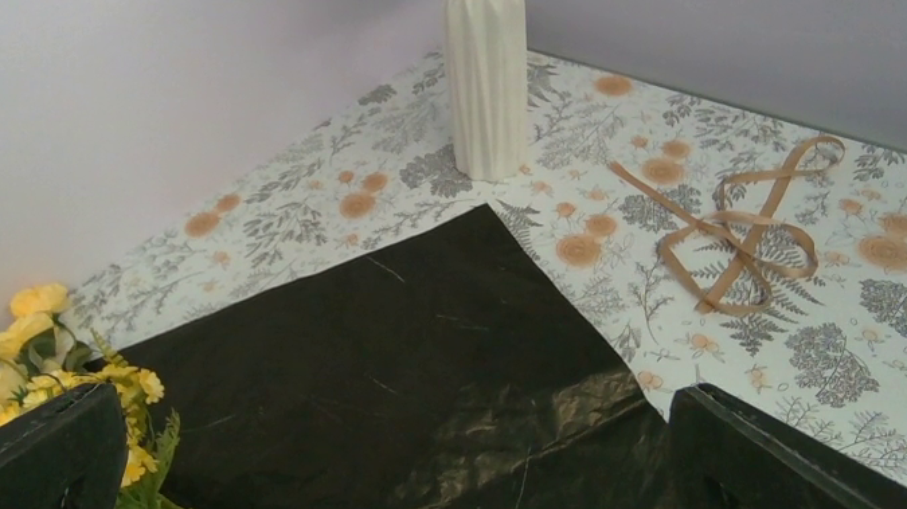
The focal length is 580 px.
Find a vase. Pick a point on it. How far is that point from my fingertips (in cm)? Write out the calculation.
Where the fingertips would meet: pixel (397, 415), depth ≈ 9.5 cm
Vase: pixel (485, 8), depth ≈ 51.2 cm
Forward = object depth − fingertip depth = 51.2 − 9.5 = 41.7 cm
Right of the fingertips ≈ 8.6 cm
Down from the fingertips ≈ -20.8 cm
Straight-line distance = √(forward² + right² + down²) = √(41.7² + 8.6² + (-20.8)²) = 47.4 cm
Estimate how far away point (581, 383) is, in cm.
43.5
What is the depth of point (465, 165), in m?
0.640
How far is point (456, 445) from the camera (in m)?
0.425
